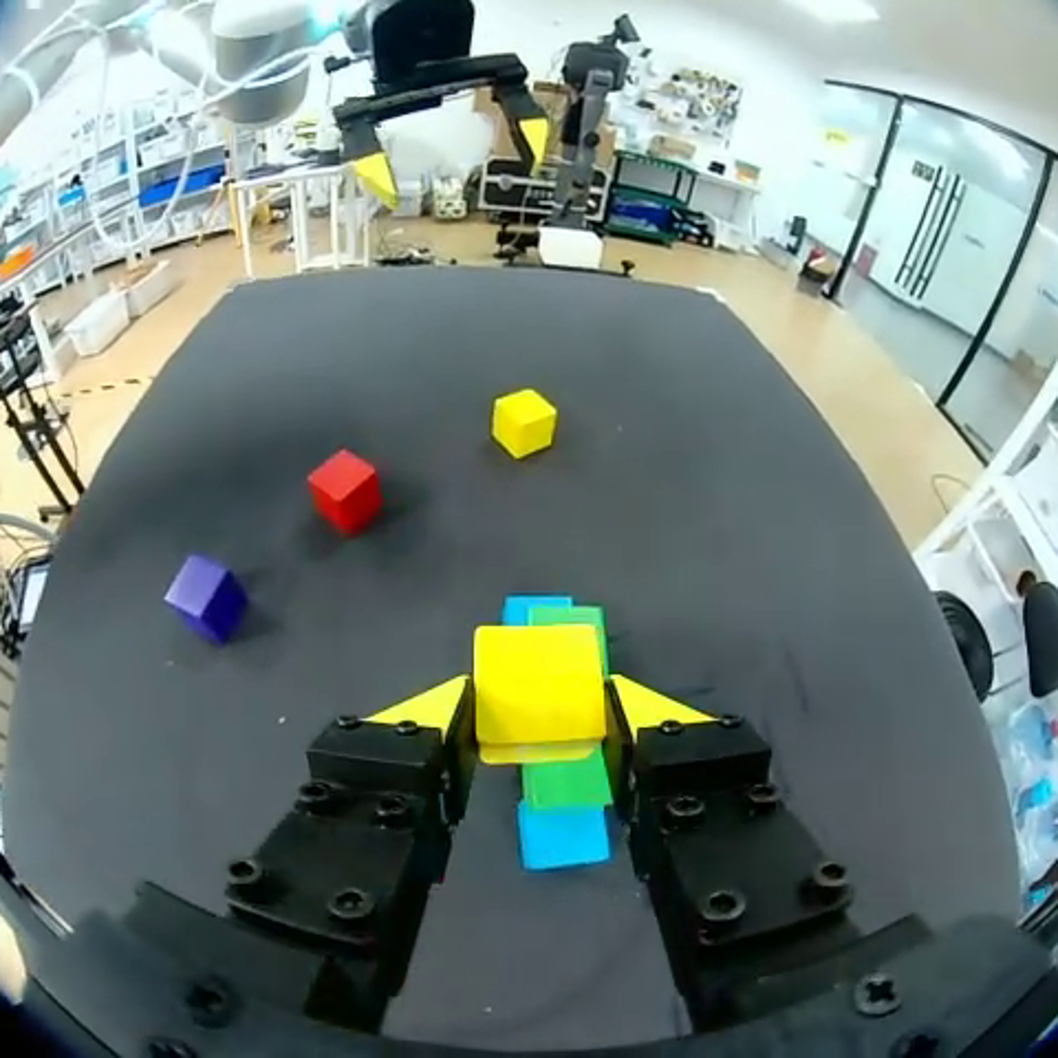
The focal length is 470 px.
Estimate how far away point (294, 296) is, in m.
0.44
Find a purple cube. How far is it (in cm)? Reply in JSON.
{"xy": [212, 600], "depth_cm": 17.8}
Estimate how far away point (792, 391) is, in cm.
43.7
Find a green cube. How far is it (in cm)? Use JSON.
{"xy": [574, 783], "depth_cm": 14.4}
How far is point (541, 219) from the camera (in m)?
3.04
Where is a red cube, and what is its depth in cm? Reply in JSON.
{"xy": [344, 486], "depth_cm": 23.6}
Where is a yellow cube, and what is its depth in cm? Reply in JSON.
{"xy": [525, 419], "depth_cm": 29.4}
